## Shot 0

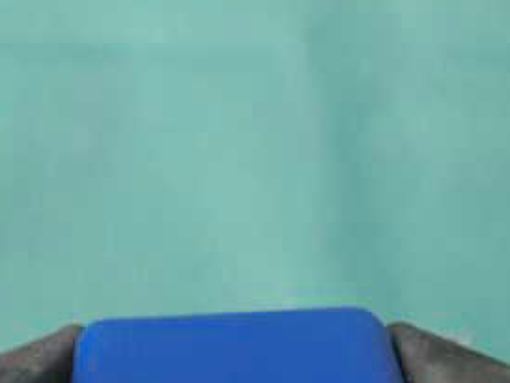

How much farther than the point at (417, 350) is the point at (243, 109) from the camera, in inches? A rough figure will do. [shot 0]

12 inches.

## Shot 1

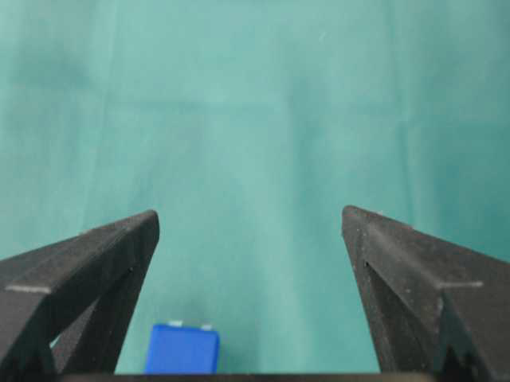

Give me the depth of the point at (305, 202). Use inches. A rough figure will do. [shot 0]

17 inches.

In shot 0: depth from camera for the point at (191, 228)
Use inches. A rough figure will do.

16 inches.

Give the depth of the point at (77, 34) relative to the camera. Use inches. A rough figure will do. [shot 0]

17 inches.

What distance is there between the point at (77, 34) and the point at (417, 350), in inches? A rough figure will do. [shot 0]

13 inches.

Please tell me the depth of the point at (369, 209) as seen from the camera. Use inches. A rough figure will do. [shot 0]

17 inches.

